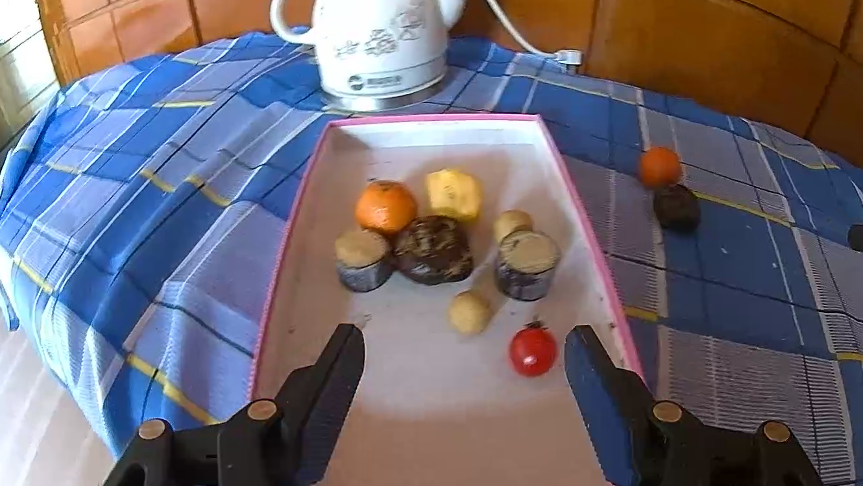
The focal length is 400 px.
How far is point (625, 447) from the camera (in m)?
0.07
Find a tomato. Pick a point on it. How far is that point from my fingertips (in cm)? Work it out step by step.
Where the fingertips would meet: at (462, 329), depth ≈ 13.1 cm
Tomato: at (532, 348), depth ≈ 19.0 cm
Forward = object depth - fingertip depth = 19.0 - 13.1 = 5.9 cm
Right of the fingertips ≈ 3.5 cm
Down from the fingertips ≈ 2.6 cm
Total distance = √(forward² + right² + down²) = √(5.9² + 3.5² + 2.6²) = 7.3 cm
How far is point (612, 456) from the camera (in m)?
0.07
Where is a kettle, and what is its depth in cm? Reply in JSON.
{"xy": [381, 20], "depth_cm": 34.7}
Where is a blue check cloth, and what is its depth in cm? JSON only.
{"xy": [139, 204], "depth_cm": 28.7}
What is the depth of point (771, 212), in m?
0.32
